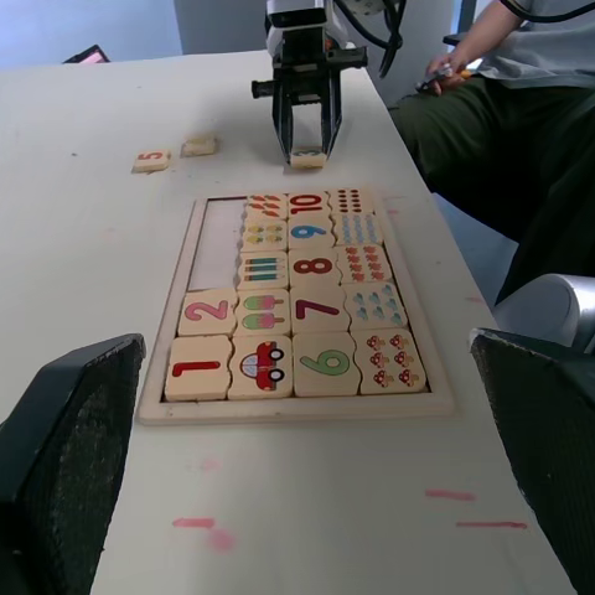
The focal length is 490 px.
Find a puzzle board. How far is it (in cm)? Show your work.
Position in the image: (294, 321)
Edges: (165, 309), (419, 301)
Span in pixels = sqrt((419 - 165)**2 + (309 - 301)**2) = 254 px
Actual span ~ 13.1 cm
Depth = focal length * actual span / span in pixels = 490 * 13.1 / 254 = 25.3 cm
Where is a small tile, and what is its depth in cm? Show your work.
Position in the image: (260, 365)
Edges: (231, 368), (291, 368)
Span in pixels = 291 - 231 = 60 px
Actual span ~ 2.7 cm
Depth = focal length * actual span / span in pixels = 490 * 2.7 / 60 = 22.1 cm
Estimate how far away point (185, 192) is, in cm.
36.8
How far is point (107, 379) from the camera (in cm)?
8.3
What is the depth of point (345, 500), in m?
0.17
